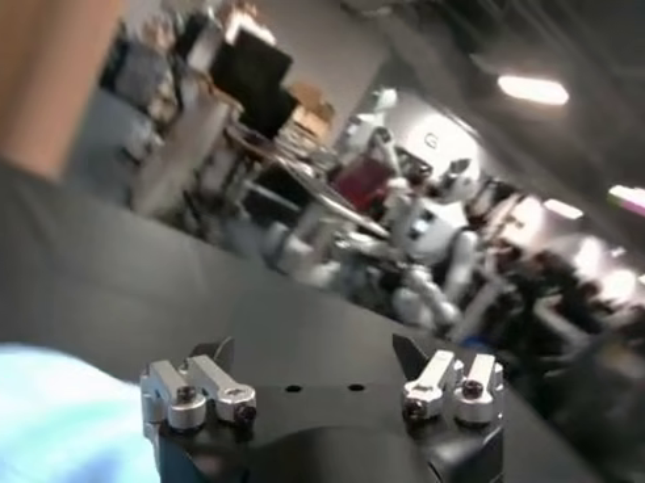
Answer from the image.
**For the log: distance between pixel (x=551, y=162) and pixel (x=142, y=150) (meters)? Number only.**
5.19

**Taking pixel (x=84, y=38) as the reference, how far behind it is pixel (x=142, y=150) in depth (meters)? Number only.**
2.13

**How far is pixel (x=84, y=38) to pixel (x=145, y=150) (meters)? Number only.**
2.25

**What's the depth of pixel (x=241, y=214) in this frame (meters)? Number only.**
3.92

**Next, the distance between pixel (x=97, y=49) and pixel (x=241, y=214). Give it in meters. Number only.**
2.72

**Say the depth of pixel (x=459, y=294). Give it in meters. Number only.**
2.02

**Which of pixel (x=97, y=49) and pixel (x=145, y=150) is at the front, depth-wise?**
pixel (x=97, y=49)

